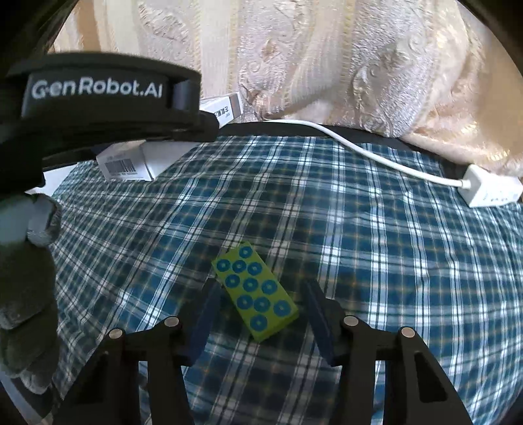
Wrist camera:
(1) I'm curious, is the green block @ (255, 290) narrower than 2 inches? Answer in JSON.
Solution: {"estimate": true}
(2) right or left: where does the checked cloth @ (359, 261) have to go to get to the green block @ (255, 290)? Answer in JSON.
Solution: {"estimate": "left"}
